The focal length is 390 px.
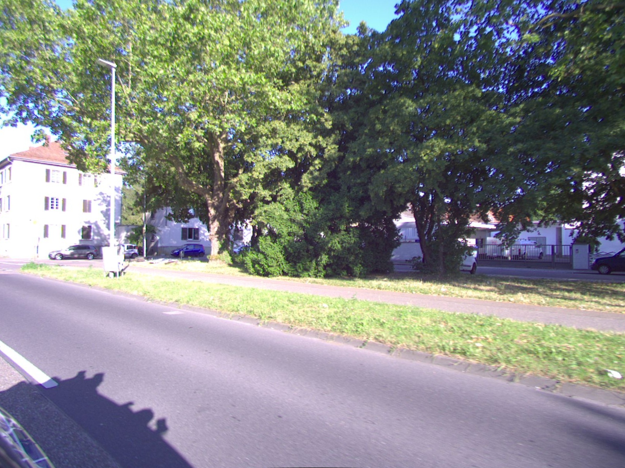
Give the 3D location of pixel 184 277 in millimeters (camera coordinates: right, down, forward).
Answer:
(-5954, 1961, 18285)

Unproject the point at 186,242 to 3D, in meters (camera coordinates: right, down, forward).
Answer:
(-15.73, 1.08, 49.09)

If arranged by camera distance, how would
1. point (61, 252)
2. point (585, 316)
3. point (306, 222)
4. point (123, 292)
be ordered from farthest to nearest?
point (61, 252)
point (306, 222)
point (123, 292)
point (585, 316)

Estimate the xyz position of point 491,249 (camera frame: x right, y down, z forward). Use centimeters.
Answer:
(1621, 130, 3499)

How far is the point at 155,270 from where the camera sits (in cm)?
2349

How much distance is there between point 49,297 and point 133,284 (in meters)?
2.73

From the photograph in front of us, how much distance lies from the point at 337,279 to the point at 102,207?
3842 cm

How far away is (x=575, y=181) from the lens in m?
9.80

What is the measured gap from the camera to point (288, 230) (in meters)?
16.8

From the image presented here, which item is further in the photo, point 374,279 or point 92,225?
point 92,225

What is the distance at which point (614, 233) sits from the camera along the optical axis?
1694 centimetres

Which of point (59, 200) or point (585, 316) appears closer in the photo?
point (585, 316)

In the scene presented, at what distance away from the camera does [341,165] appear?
56.1 ft

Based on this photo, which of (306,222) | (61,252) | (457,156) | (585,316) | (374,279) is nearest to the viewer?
(585,316)

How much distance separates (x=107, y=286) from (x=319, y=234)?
7685 millimetres

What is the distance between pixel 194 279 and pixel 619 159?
49.9ft

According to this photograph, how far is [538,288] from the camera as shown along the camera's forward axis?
42.9 ft

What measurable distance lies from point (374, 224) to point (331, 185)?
3.03 meters

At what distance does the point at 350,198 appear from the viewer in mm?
16014

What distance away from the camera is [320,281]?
1576 cm

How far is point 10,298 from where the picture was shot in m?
10.7

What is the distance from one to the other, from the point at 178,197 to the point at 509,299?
70.9 ft

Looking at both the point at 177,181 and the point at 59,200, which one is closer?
the point at 177,181
